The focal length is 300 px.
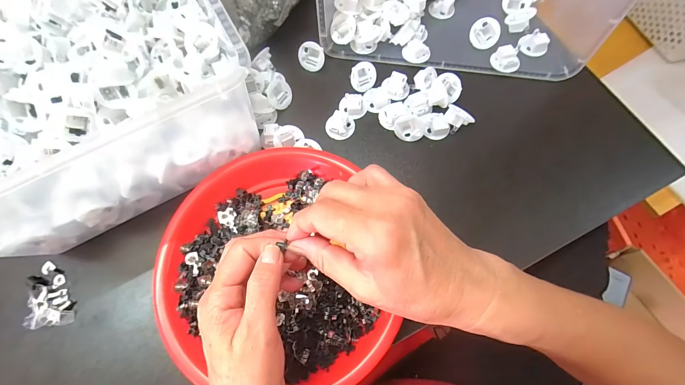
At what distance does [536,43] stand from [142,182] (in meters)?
0.453

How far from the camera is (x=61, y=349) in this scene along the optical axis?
284 mm

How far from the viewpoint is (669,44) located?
623 millimetres

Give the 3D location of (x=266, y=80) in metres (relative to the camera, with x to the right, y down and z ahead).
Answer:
(-0.089, -0.132, 0.360)

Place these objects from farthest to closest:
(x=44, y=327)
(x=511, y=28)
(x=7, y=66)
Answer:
(x=511, y=28), (x=44, y=327), (x=7, y=66)

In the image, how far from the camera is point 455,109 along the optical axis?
13.38 inches

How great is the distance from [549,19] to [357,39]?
0.789 feet

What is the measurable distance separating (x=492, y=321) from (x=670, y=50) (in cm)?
81.9

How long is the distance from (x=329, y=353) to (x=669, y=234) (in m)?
1.316

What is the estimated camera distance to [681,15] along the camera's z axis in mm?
592

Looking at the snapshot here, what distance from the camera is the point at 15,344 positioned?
0.291 m

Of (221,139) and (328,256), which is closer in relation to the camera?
(328,256)

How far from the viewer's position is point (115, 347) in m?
0.286

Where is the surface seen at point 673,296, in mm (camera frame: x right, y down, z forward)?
(630, 199, 582)

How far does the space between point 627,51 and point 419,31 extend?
65.5cm

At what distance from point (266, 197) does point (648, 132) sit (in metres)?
0.426

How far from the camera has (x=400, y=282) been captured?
169 millimetres

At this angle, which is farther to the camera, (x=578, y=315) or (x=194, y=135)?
(x=194, y=135)

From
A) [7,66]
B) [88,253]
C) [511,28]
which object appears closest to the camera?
[7,66]

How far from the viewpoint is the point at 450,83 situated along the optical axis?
0.342 meters

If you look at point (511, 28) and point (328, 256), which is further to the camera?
point (511, 28)

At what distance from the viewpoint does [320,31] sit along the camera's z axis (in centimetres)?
35.6

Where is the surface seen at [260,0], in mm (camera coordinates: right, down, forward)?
(-96, -224, 355)
